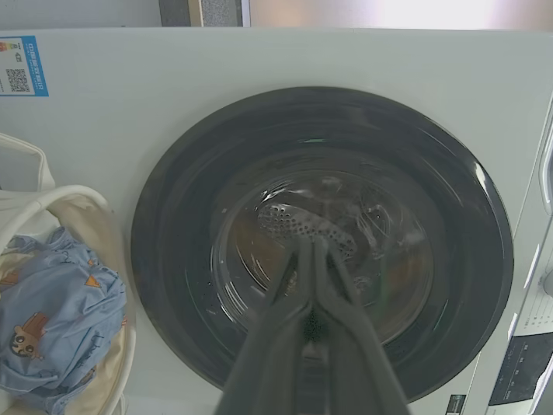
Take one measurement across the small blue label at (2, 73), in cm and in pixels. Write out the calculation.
Real size ≈ 6.3 cm
Edges: (1, 37), (4, 96)
Size in pixels = sqrt((4 - 1)^2 + (96 - 37)^2) = 59 px
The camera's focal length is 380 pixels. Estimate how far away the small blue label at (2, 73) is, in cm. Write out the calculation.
Depth = focal length * real size / size in pixels = 380 * 6.3 / 59 = 40.6 cm
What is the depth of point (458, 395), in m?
0.583
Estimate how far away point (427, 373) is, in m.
0.511
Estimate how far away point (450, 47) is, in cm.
36.8
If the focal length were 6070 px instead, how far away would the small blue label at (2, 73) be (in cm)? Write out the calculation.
Depth = focal length * real size / size in pixels = 6070 * 6.3 / 59 = 648.2 cm
